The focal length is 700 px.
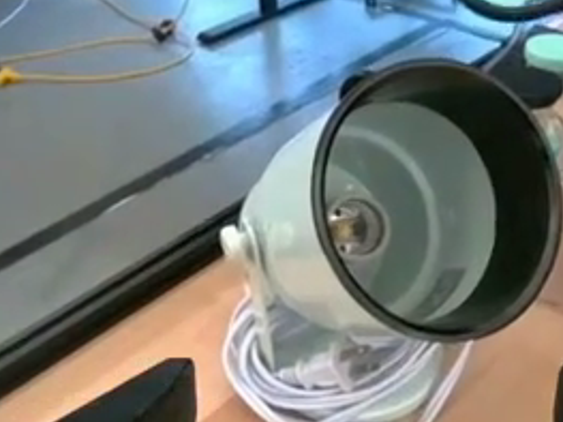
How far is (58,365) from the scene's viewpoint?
0.418 m

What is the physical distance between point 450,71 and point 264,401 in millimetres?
197

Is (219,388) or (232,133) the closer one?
(219,388)

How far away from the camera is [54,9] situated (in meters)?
3.377

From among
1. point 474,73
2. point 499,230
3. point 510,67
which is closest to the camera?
point 474,73

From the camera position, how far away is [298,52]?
2866 mm

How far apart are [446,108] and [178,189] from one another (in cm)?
184.8

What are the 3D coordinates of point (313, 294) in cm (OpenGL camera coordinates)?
(1.4, -3.7, -30.3)

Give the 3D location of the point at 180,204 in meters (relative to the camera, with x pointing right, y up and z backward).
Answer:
(-0.291, 0.016, -2.047)

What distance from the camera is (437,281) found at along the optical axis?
0.352m

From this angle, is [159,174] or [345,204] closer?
[345,204]

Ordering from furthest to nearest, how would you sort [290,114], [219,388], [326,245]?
[290,114] → [219,388] → [326,245]

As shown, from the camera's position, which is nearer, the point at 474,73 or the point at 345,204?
the point at 474,73

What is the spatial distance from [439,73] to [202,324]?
0.234 m

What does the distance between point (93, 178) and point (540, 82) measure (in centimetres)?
188.4

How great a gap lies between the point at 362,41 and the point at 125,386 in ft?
9.701

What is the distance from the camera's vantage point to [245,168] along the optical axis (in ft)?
7.203

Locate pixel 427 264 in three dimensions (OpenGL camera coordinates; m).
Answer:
(0.078, -0.029, -0.365)

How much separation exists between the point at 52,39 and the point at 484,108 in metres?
3.079

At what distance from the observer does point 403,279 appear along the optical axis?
36.5 centimetres

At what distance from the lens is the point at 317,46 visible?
9.567 ft

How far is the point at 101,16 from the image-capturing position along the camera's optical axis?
3271 millimetres

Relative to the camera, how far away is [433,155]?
1.097 ft
